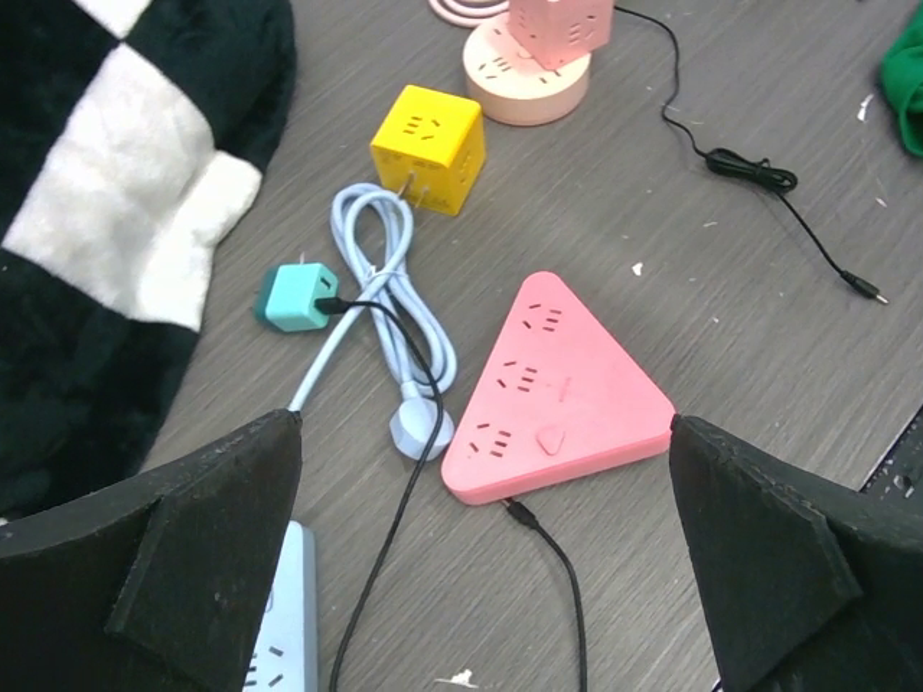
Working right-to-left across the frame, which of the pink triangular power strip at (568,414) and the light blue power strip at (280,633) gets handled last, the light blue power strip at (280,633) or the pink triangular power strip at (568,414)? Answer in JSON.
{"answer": "the light blue power strip"}
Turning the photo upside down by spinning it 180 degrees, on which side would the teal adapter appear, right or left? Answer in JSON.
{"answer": "right"}
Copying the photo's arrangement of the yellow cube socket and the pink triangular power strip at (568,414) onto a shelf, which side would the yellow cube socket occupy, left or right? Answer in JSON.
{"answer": "left"}
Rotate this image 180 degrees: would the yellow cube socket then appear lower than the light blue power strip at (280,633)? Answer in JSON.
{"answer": "yes"}
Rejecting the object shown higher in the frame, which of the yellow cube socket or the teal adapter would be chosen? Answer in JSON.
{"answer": "the teal adapter"}
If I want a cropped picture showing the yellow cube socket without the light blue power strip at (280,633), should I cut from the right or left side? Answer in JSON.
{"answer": "left"}
